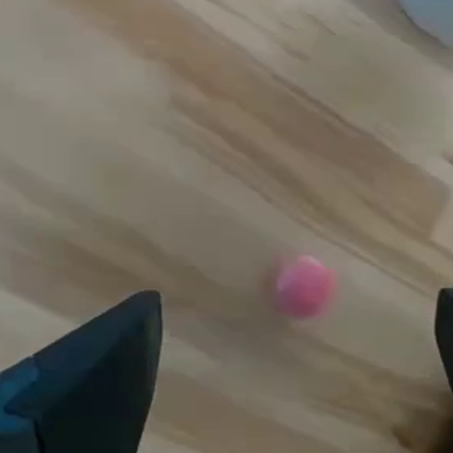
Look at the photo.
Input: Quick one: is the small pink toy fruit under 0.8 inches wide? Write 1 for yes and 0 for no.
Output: 0
